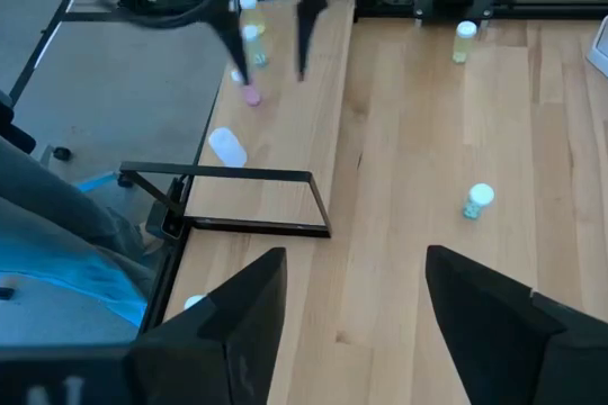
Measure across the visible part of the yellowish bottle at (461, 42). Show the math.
Real span: about 6.3 cm
Endpoints: (454, 62), (469, 22)
Span in the image = sqrt((469 - 454)^2 + (62 - 22)^2) = 43 px
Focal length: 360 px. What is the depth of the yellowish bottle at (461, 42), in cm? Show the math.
Distance = focal length * real span / span in the image = 360 * 6.3 / 43 = 52.7 cm
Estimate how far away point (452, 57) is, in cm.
59.1
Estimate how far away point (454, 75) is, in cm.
57.7
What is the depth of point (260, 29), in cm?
60.5
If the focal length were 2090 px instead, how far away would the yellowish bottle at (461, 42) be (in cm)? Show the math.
Distance = focal length * real span / span in the image = 2090 * 6.3 / 43 = 306.2 cm
